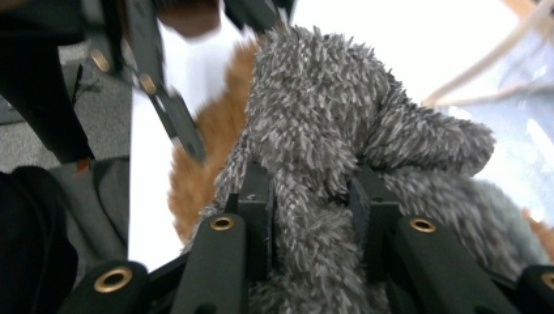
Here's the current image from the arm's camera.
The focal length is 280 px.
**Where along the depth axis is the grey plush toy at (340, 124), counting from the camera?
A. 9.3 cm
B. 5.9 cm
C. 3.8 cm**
A.

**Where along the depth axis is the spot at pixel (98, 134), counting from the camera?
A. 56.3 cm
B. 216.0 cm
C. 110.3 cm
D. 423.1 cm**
C.

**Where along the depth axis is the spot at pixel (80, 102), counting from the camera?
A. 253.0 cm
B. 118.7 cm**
B.

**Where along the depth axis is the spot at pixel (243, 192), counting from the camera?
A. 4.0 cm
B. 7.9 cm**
B.

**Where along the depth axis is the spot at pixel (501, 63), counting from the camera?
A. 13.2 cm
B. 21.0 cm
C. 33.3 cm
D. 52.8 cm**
C.

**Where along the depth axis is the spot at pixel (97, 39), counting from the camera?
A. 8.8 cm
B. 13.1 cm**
B.

